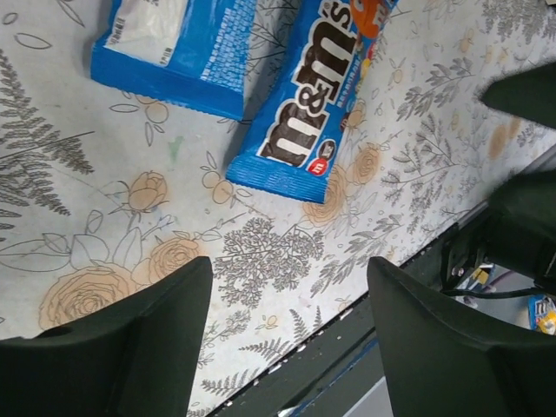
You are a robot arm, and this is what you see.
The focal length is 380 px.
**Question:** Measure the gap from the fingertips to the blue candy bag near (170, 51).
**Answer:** 9.2 cm

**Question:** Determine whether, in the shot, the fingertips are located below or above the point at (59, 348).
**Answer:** above

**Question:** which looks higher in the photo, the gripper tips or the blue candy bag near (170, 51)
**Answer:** the blue candy bag near (170, 51)

